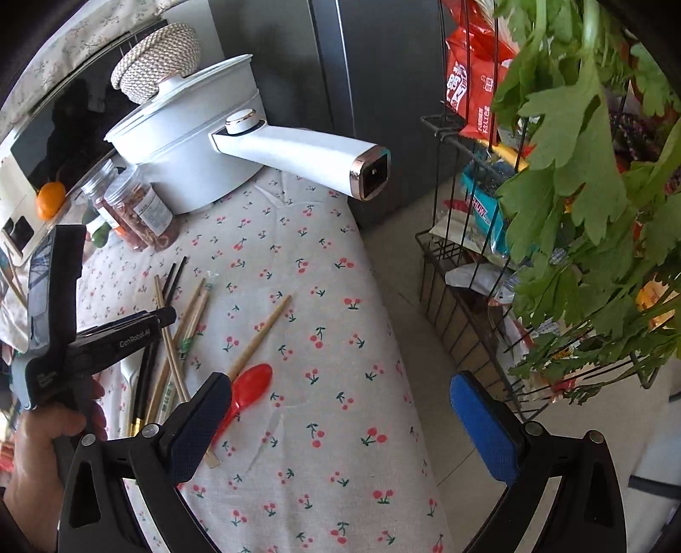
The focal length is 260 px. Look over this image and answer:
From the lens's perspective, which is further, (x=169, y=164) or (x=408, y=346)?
(x=408, y=346)

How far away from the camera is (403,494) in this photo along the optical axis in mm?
138

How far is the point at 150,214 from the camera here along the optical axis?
0.815ft

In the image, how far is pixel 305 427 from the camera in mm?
173

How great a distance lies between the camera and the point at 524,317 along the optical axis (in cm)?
8.5

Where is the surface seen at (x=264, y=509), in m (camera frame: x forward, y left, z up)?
(0.141, 0.058, -0.155)

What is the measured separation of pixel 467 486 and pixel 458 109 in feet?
1.87

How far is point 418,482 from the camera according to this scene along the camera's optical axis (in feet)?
0.47

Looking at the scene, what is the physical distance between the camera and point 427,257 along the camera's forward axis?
14.26 inches

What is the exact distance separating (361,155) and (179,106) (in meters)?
0.21

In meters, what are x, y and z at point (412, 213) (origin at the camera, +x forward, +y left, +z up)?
(0.678, -0.191, 0.236)

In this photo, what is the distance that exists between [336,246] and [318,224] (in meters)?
0.04

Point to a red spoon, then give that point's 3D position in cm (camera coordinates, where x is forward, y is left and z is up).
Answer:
[251,383], at (19.1, 7.2, -6.6)

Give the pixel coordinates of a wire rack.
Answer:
[490, 255]

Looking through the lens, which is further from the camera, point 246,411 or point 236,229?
point 236,229

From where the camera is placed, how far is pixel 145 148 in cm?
20.0

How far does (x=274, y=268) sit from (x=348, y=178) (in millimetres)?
125

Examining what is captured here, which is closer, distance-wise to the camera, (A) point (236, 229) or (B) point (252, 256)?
(B) point (252, 256)

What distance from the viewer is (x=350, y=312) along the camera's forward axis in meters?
0.21
